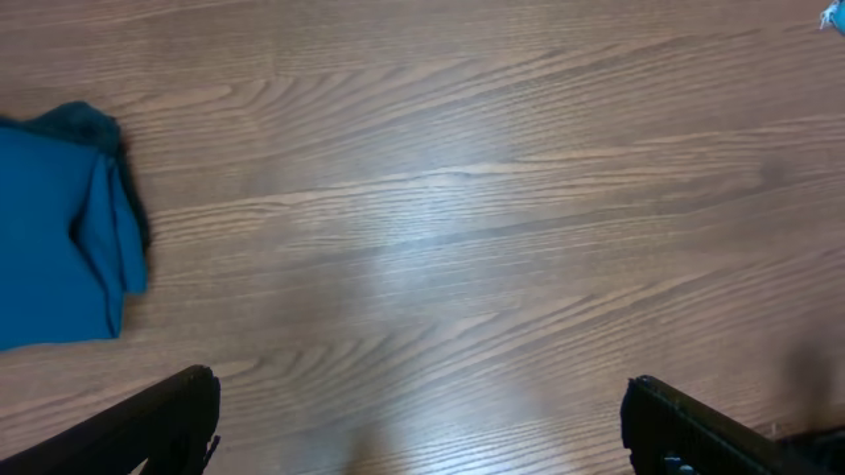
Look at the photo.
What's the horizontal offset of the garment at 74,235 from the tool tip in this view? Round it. left: 0.28 metres
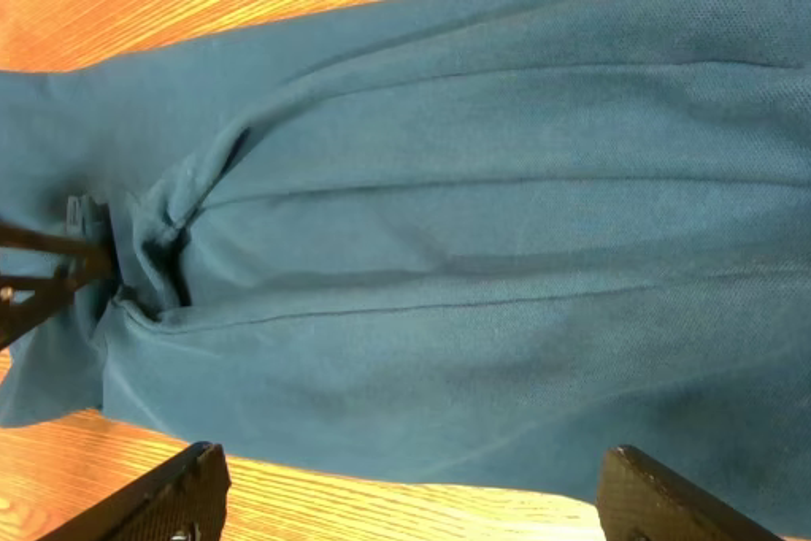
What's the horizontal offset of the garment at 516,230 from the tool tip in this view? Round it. right: 0.05 metres
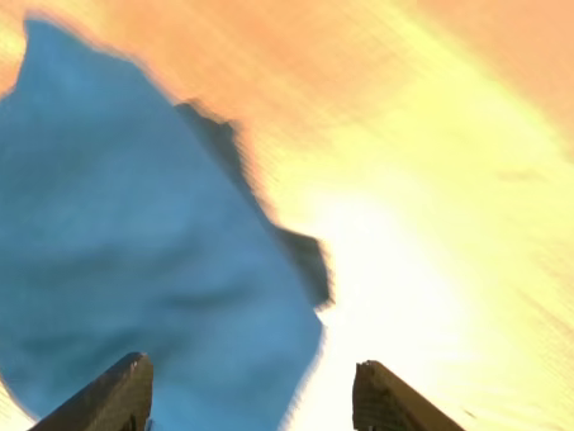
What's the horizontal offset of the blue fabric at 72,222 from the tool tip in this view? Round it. left: 0.15 metres
